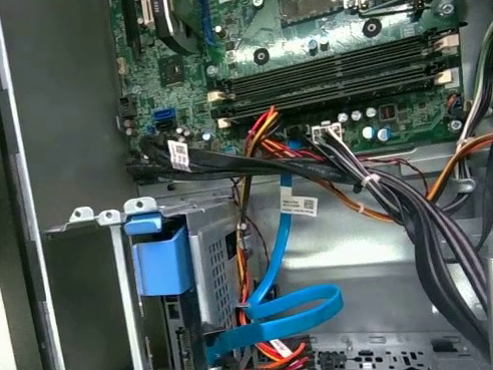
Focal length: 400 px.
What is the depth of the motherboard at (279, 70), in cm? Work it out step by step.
Real span ≈ 24.7 cm
Endpoints: (117, 70), (460, 70)
Apparent span = 460 - 117 = 343 px
Distance = focal length · real span / apparent span = 400 · 24.7 / 343 = 28.8 cm
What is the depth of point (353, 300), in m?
0.311
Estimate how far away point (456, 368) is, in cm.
25.8
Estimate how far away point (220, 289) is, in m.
0.226
